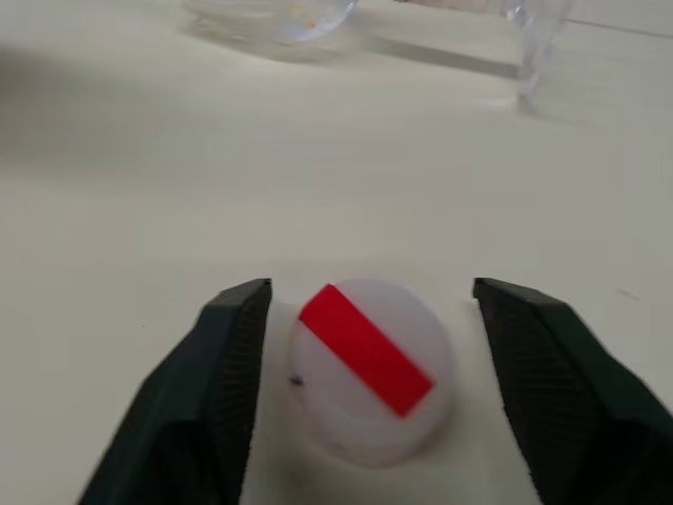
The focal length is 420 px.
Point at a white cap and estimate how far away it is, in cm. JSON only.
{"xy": [373, 367], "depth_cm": 8.5}
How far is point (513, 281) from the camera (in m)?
0.110
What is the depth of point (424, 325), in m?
0.089
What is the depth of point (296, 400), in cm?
8.8
